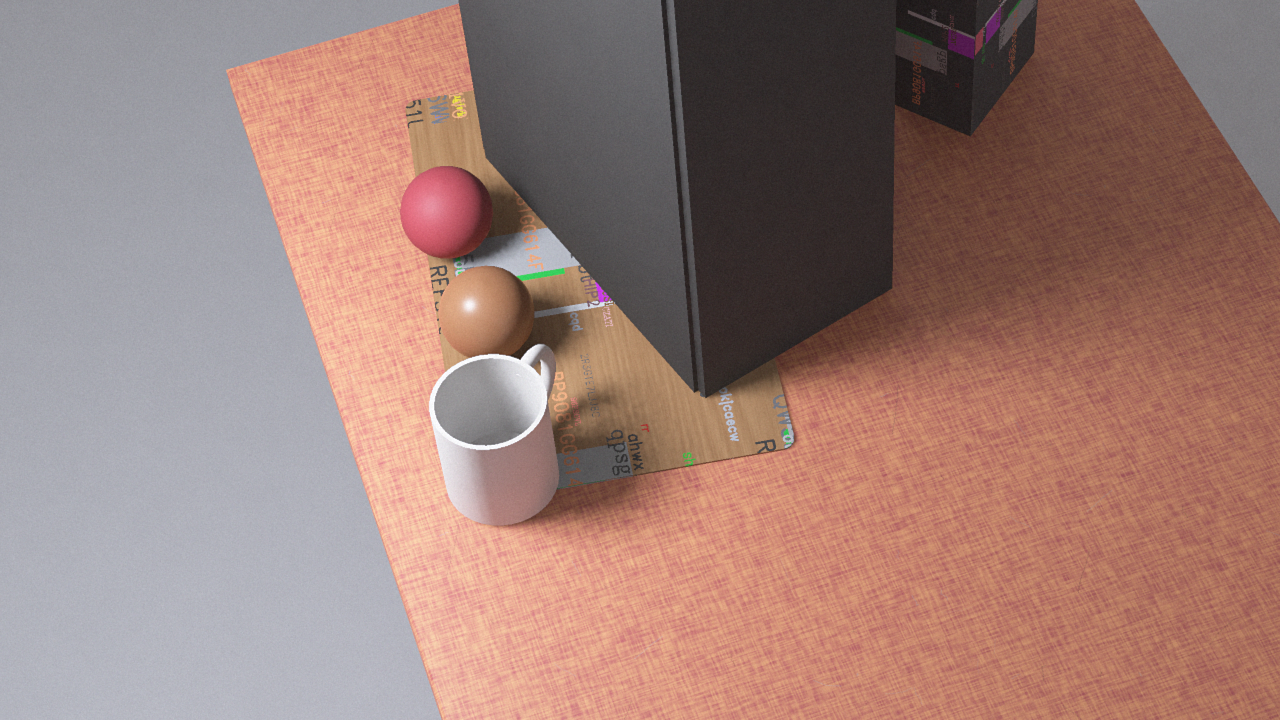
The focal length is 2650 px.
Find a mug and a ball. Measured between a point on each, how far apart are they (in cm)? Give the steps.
Mug: pixel (495, 416), depth ≈ 180.2 cm
Ball: pixel (446, 212), depth ≈ 187.0 cm
Gap across the image ≈ 14.8 cm
Depth gap = 187.0 − 180.2 = 6.8 cm
Total distance = √(gap across the image² + depth gap²) = √(14.8² + 6.8²) = 16.3 cm
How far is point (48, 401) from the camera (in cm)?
272.8
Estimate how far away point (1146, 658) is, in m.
1.682
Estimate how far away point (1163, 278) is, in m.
1.868
